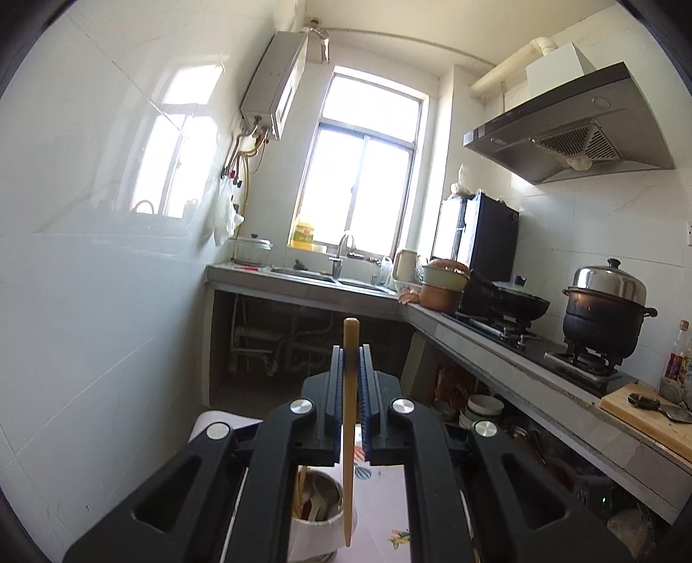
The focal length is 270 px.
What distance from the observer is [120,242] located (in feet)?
1.369

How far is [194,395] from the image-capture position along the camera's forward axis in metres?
1.080

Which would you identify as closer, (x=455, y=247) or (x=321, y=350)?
(x=455, y=247)

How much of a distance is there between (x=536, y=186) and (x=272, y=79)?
4.701 feet

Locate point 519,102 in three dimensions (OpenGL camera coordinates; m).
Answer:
(1.161, 1.267, -1.157)

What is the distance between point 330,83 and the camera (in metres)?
1.596

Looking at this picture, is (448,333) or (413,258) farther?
(413,258)

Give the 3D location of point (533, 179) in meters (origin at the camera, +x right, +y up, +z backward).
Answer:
(0.984, 0.595, -1.059)

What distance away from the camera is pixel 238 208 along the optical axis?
1.301 metres

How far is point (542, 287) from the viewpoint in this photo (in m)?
1.023

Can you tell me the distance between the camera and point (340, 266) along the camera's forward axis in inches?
64.96

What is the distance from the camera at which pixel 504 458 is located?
2.09 inches

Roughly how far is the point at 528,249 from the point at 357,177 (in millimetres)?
1260

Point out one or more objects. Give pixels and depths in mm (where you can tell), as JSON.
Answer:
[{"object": "worktop", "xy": [385, 498], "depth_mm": 427}, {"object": "wooden chopstick", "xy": [348, 433]}]

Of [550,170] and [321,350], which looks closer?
[550,170]

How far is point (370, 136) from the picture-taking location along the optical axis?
5.871 feet

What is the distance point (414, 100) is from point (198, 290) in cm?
218.8

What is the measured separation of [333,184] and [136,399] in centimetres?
173.5
